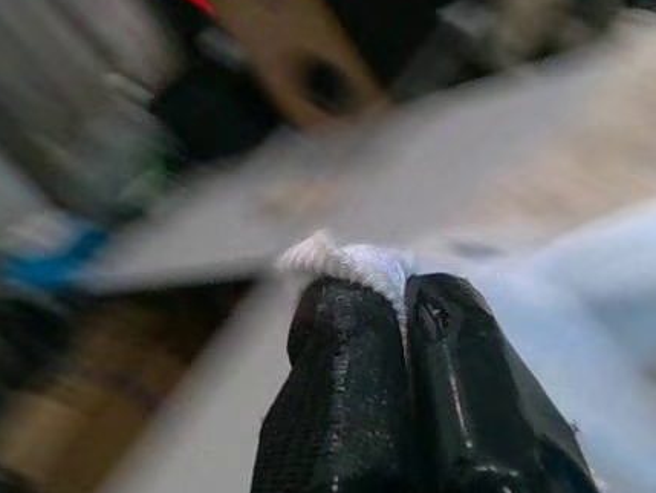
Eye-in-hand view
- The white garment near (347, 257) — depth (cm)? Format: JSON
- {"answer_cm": 9.4}
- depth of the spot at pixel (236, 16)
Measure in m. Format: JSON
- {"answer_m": 0.985}
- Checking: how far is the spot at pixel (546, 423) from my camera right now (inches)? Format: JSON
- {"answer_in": 2.5}
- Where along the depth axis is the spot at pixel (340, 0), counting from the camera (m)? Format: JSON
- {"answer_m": 0.890}
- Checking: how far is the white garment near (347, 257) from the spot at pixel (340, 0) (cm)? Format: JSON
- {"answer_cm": 87.1}
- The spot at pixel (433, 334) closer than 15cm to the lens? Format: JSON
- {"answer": true}
